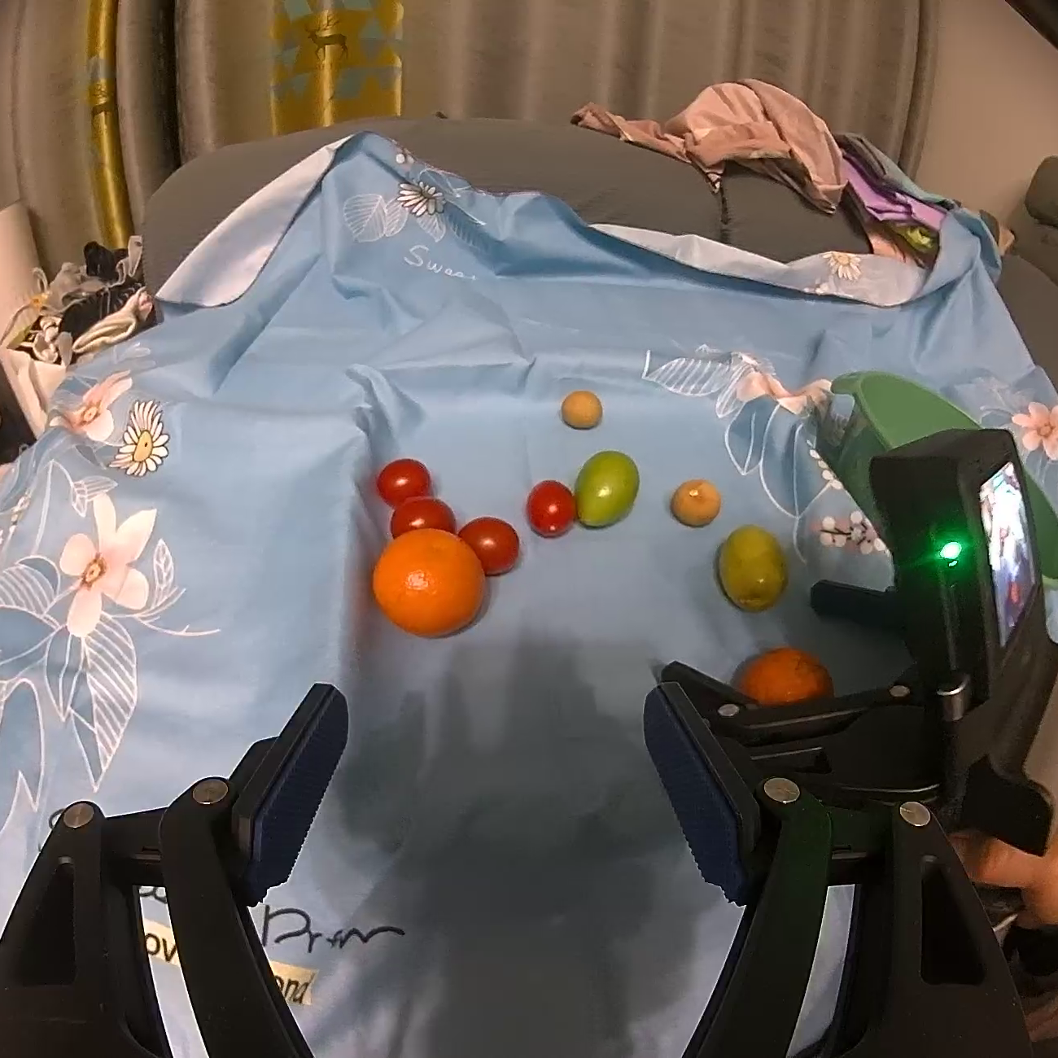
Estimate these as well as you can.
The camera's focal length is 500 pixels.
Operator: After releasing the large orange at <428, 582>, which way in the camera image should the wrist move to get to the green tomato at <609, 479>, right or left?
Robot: right
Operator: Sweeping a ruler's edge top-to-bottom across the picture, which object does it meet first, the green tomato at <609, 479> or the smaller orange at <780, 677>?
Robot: the green tomato
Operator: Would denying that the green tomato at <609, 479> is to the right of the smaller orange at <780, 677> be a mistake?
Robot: no
